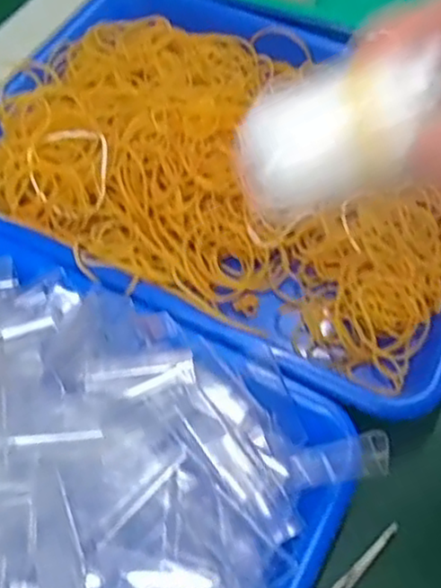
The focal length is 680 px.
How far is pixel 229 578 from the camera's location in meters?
0.304

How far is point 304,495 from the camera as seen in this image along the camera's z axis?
1.084 ft

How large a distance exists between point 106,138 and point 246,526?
0.788 ft

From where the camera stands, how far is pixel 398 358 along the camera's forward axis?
15.10 inches

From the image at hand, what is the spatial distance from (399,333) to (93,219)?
0.188 meters

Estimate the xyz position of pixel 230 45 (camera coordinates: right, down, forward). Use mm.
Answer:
(7, -182, 493)

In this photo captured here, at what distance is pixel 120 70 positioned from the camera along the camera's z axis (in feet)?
1.543

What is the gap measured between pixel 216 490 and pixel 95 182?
19.1 centimetres

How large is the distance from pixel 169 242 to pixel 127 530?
0.529 feet

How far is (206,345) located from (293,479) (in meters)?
0.079

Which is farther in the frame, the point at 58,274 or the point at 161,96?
the point at 161,96

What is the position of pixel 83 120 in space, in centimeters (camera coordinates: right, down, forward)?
(-8.9, -11.3, 43.9)

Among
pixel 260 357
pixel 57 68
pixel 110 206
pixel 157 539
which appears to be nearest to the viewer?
pixel 157 539

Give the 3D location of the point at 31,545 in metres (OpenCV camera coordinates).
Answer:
(-0.078, 0.104, 0.285)

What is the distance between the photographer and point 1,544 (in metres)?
0.282

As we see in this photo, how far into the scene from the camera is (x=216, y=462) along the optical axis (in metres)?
0.328

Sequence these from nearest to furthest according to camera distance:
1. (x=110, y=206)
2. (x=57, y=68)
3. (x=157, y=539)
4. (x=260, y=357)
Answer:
(x=157, y=539)
(x=260, y=357)
(x=110, y=206)
(x=57, y=68)

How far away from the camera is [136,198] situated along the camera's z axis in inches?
15.86

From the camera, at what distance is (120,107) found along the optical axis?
437 millimetres

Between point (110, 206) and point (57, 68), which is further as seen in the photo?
point (57, 68)

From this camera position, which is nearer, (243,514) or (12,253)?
(243,514)

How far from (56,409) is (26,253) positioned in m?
0.111

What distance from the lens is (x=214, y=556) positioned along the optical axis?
30.6 centimetres
